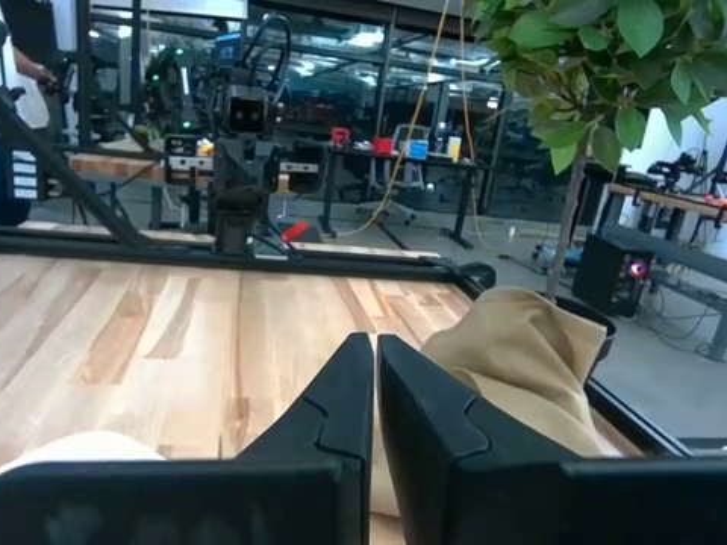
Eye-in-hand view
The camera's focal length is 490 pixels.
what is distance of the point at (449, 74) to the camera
4548 mm
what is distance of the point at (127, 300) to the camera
577 mm
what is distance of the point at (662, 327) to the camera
3234 mm
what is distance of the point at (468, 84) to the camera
4525 mm
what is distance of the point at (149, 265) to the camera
696 mm
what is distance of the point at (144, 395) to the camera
409 mm
